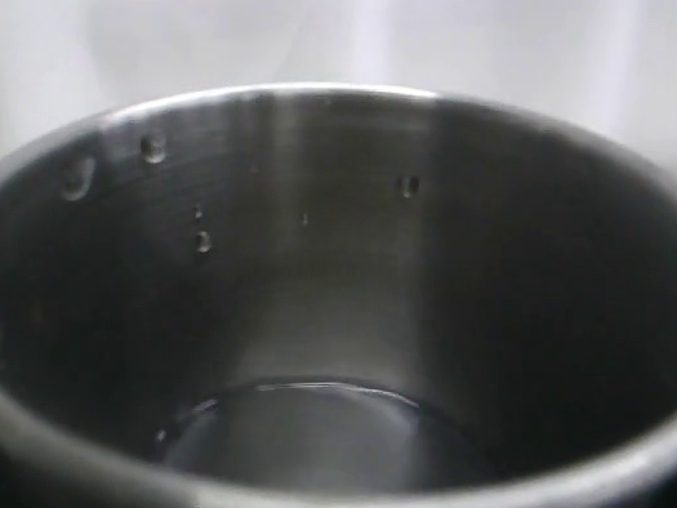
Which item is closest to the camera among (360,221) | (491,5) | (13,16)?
(360,221)

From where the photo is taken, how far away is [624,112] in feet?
1.323

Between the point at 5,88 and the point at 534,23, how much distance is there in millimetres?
266

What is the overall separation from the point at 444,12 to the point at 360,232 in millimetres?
224

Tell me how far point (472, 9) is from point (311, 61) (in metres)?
0.091

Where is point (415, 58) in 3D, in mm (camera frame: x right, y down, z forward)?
(41, -103, 328)

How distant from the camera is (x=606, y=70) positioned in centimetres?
37.9

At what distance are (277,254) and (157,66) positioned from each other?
0.183m

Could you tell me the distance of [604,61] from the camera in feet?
1.230

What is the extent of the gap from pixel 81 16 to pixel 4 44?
3.3 centimetres

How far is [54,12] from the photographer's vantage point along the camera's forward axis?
0.837 feet

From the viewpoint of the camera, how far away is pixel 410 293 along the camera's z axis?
13.8cm

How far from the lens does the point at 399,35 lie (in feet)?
1.040

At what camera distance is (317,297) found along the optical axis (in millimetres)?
140

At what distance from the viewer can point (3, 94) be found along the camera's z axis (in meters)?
0.265

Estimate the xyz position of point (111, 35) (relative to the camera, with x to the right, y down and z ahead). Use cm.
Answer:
(-9.7, -9.4, 26.8)

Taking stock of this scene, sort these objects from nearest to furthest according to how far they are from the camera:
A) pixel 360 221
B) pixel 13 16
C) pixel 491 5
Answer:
pixel 360 221
pixel 13 16
pixel 491 5

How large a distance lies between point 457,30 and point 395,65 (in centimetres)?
3.8

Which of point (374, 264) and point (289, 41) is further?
point (289, 41)

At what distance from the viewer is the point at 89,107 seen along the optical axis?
282 millimetres

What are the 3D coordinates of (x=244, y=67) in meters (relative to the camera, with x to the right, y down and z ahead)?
(-0.045, -0.089, 0.297)

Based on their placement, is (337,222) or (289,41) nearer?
(337,222)

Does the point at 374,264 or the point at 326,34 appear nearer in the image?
the point at 374,264
